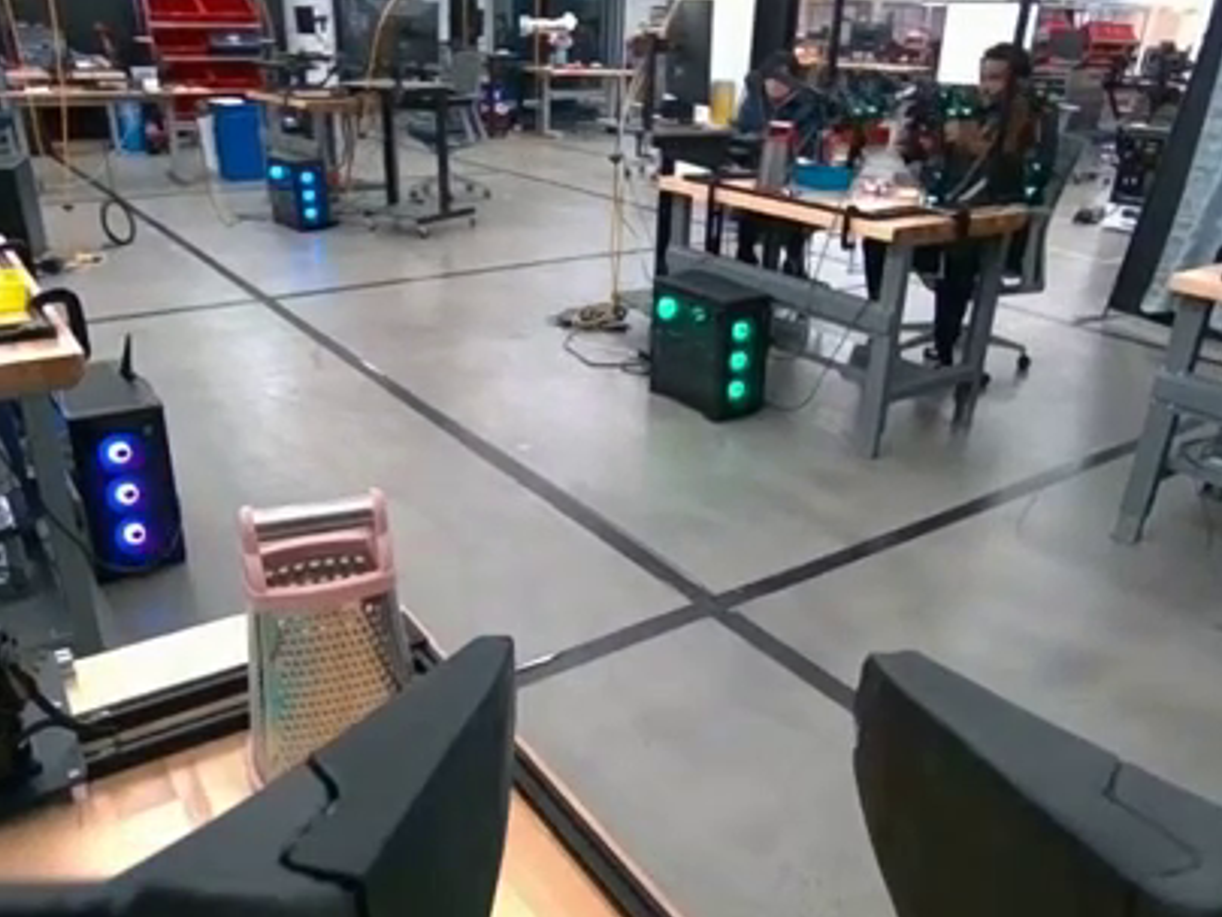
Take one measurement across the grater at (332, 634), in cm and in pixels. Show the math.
Physical size ≈ 11.9 cm
Opposite edges: (249, 639), (403, 631)
Size in pixels = sqrt((403 - 249)^2 + (639 - 631)^2) = 154 px
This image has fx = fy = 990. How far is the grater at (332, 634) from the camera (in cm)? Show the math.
Depth = focal length * physical size / size in pixels = 990 * 11.9 / 154 = 76.5 cm
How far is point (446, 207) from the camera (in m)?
6.505
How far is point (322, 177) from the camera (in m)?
6.397
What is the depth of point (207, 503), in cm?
306.0
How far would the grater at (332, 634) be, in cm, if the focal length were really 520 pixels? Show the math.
Depth = focal length * physical size / size in pixels = 520 * 11.9 / 154 = 40.2 cm
